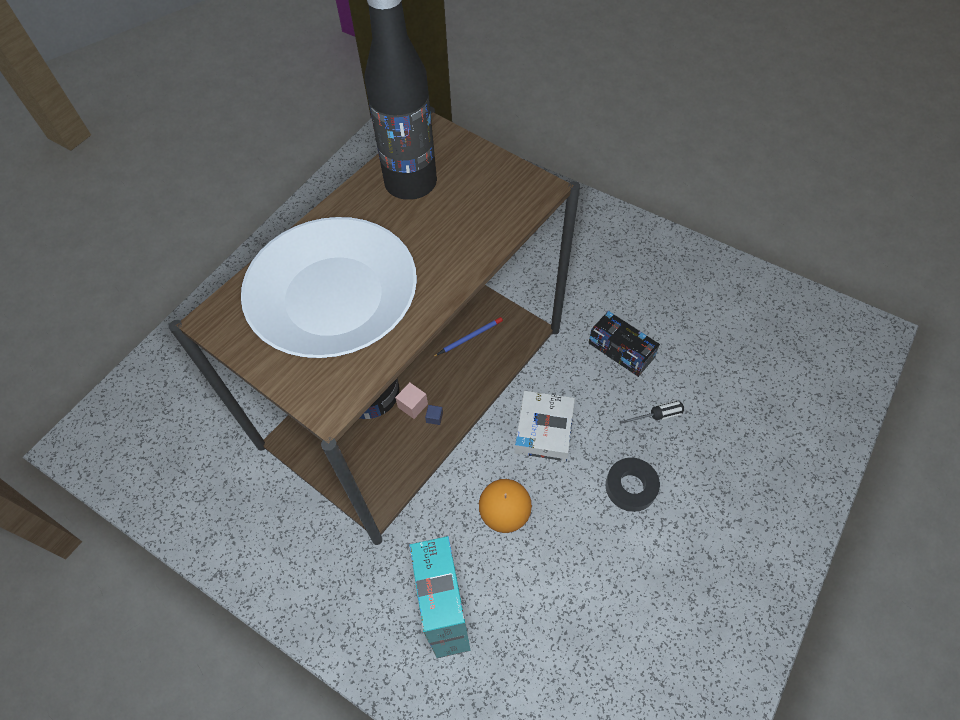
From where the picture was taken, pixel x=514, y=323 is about 1027 millimeters away.
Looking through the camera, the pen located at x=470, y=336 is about 1009 millimeters away.
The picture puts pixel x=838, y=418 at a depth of 948 millimeters.
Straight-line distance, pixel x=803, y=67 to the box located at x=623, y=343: 2369 millimeters.
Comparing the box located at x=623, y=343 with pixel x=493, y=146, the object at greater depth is the box located at x=623, y=343.
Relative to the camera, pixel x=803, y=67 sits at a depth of 2744 millimeters.
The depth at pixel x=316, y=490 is 909 millimeters.
